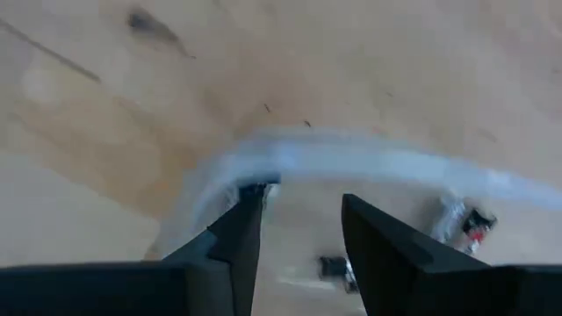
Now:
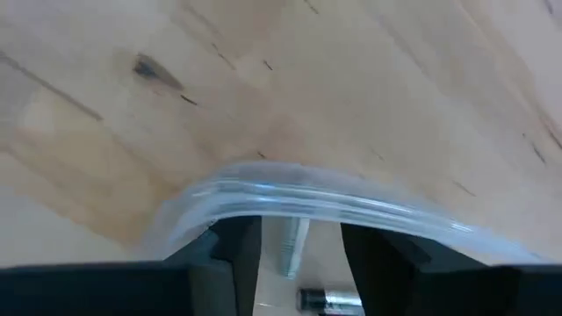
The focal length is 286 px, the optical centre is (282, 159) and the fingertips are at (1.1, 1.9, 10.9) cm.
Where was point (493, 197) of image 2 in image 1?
[517, 143]
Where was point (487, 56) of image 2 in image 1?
out of view
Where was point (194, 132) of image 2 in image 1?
[197, 88]
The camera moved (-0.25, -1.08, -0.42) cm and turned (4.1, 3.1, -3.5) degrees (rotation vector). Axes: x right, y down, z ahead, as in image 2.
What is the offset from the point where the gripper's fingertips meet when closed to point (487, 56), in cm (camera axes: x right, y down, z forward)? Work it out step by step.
Match in image 1: out of view, so can't triangulate
Estimated depth: about 11.3 cm
Right of the camera = (x - centre x) * depth / focal length = (487 - 282) * 11.3 / 286 = 8.1 cm
Down from the camera = (y - centre y) * depth / focal length = (56 - 159) * 11.3 / 286 = -4.1 cm
Offset = (right, down, depth) - fingertips = (8.1, -4.1, 11.3) - (1.1, 1.9, 10.9) = (7.0, -6.0, 0.4) cm
Is that point where the fingertips would close? no
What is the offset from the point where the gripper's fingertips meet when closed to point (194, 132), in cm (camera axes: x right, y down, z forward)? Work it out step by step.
Match in image 1: (197, 88)
Lens distortion: small
Corrected for the turn = (197, 88) rotated by (-4.1, -3.1, 3.5) degrees = (185, 103)
Parallax in y = 103 - 132 = -29 px
Pixels from centre = 103 - 159 = -56 px
Depth = (focal length * move down - pixels from centre * move ahead) / parallax = (286 * (-1.08) - (-56) * (-0.42)) / (-29) = (-308.88 - 23.52) / (-29) = -332.4 / (-29) = 11.5 cm
Right of the camera = (x - centre x) * depth / focal length = (194 - 282) * 11.5 / 286 = -3.5 cm
Down from the camera = (y - centre y) * depth / focal length = (132 - 159) * 11.5 / 286 = -1.1 cm
Offset = (right, down, depth) - fingertips = (-3.5, -1.1, 11.5) - (1.1, 1.9, 10.9) = (-4.6, -3.0, 0.6) cm
Is that point where the fingertips would close? no
